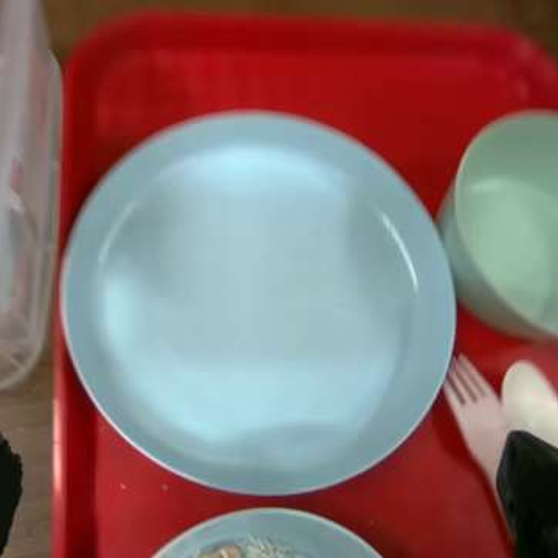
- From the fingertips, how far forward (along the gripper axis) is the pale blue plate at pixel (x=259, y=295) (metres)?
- 0.154 m or so.
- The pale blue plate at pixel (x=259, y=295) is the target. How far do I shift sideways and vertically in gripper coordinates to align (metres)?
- The gripper should go 0.001 m to the right and 0.046 m down.
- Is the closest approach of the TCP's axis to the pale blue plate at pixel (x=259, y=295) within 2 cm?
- No.
